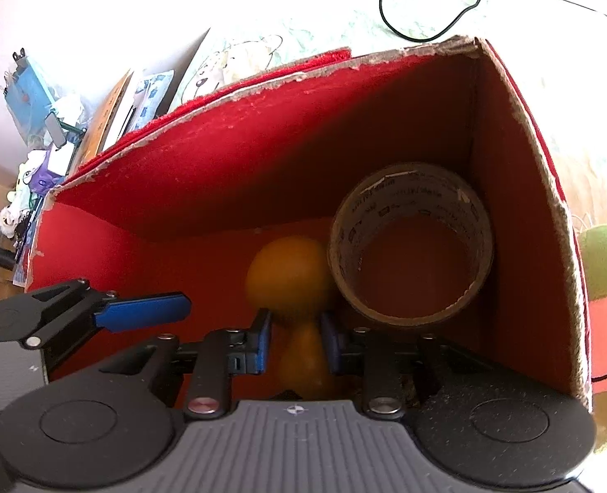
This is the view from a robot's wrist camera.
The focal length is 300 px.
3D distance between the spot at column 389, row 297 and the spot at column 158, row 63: 0.664 m
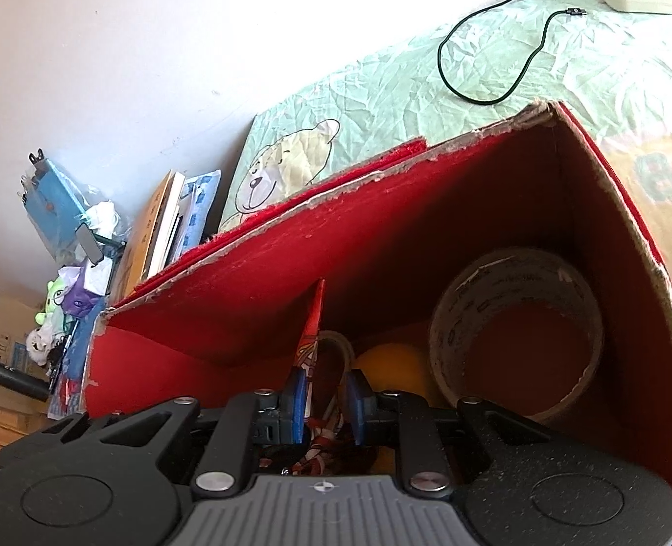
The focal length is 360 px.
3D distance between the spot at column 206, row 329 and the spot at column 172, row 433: 0.180 m
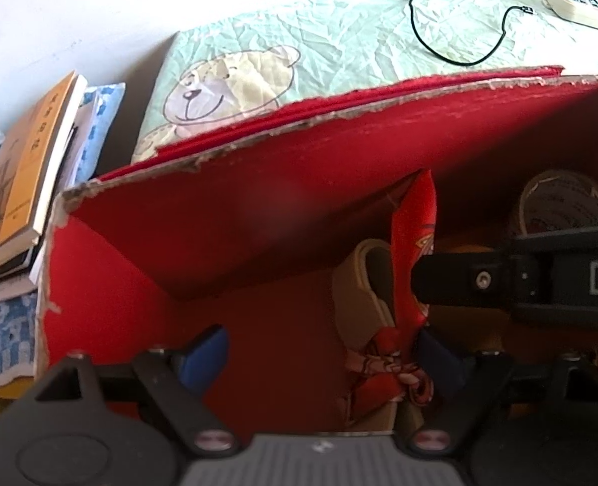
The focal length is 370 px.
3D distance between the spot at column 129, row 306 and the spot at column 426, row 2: 0.504 m
